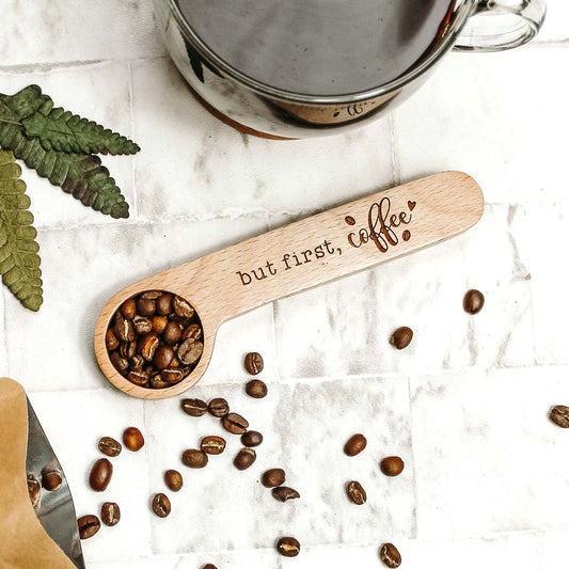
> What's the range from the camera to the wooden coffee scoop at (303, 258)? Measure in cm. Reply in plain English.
Close to 46.6 centimetres.
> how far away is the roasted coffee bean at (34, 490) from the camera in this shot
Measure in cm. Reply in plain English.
It's roughly 45.7 centimetres from the lens.
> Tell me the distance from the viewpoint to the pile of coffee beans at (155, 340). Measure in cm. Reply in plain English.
I'd estimate 46.1 centimetres.
